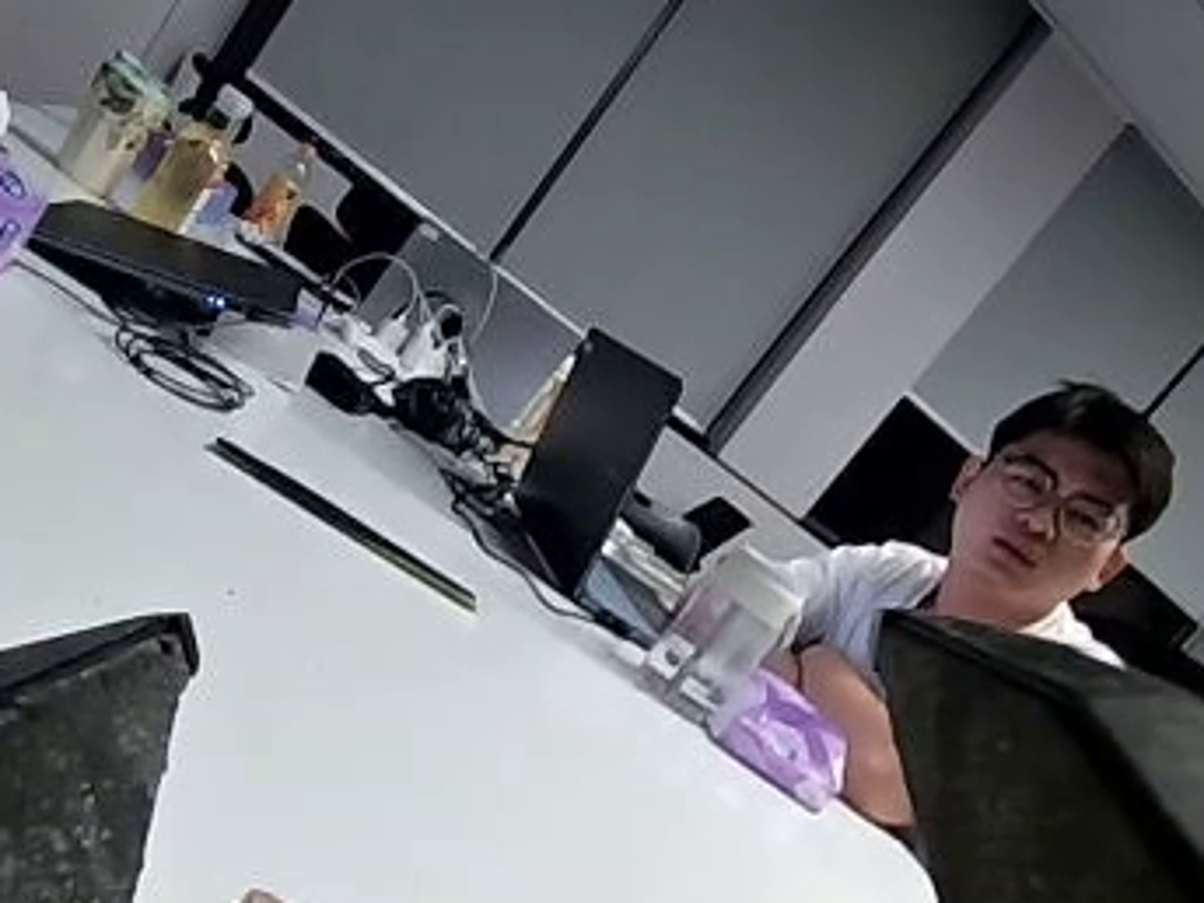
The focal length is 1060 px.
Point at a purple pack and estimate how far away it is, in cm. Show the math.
Pixel: (775, 733)
Endpoints: (732, 700), (841, 778)
Size in pixels = √((841 − 732)² + (778 − 700)²) = 134 px
Real size ≈ 12.2 cm
Distance from the camera = focal length × real size ÷ size in pixels = 1060 × 12.2 ÷ 134 = 96.5 cm
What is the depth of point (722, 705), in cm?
92.6
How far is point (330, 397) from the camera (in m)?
1.111
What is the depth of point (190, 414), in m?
0.740
